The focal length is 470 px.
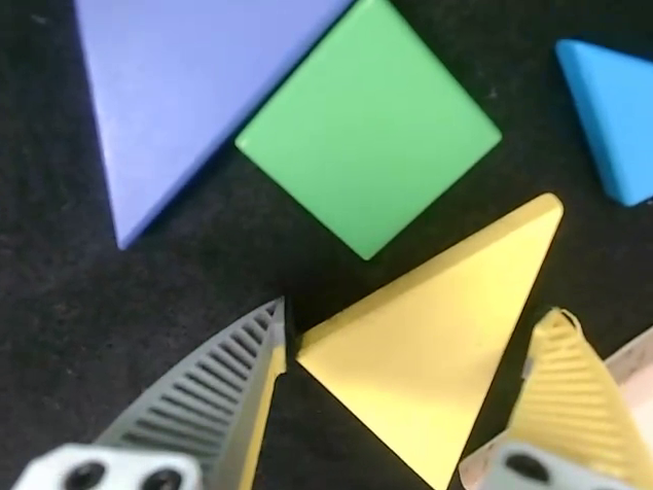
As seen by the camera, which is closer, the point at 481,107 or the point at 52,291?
the point at 481,107

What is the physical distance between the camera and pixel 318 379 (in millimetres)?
128

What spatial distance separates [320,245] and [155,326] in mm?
52

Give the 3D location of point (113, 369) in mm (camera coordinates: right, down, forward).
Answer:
(-62, 36, 135)

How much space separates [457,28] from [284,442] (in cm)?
12.6

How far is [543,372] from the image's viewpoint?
99 millimetres

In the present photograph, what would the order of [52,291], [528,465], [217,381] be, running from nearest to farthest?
[528,465], [217,381], [52,291]

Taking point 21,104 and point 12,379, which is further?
point 12,379

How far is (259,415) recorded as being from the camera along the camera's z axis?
0.325 feet

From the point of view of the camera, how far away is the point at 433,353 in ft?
0.41

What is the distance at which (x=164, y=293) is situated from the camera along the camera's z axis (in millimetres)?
123

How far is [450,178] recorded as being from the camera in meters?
0.10

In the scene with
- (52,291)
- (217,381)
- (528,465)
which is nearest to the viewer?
(528,465)

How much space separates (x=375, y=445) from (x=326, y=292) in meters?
0.06

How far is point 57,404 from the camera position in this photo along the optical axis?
0.14m

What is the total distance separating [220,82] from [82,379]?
10.0cm

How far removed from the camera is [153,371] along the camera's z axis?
0.14 metres

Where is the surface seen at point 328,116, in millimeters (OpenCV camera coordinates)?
(0, -25, 91)

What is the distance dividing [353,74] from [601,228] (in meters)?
0.07

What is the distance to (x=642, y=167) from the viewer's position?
0.10 meters

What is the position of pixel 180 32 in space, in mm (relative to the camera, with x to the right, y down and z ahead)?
(-27, -39, 86)

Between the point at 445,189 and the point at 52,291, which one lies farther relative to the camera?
the point at 52,291
